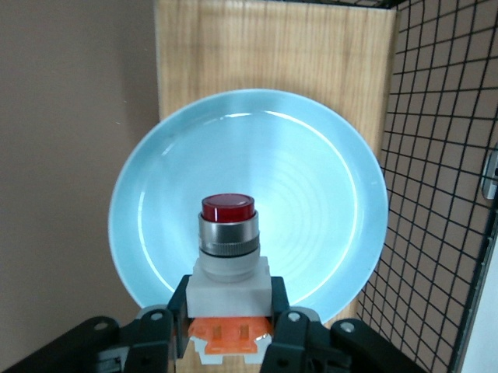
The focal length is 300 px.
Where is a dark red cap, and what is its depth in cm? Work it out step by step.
Pixel: (227, 207)
Opposite edges: (202, 208), (254, 208)
Size in pixels = 254 − 202 = 52 px
True size ≈ 2.2 cm
Depth = focal length × true size / size in pixels = 300 × 2.2 / 52 = 12.7 cm
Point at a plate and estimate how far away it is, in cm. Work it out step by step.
Pixel: (275, 147)
Opposite edges: (114, 190), (387, 212)
Size in pixels = √((387 − 114)² + (212 − 190)²) = 274 px
True size ≈ 17.8 cm
Depth = focal length × true size / size in pixels = 300 × 17.8 / 274 = 19.5 cm
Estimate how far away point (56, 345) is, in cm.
9.9
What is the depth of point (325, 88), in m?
0.198
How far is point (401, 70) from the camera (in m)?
0.195
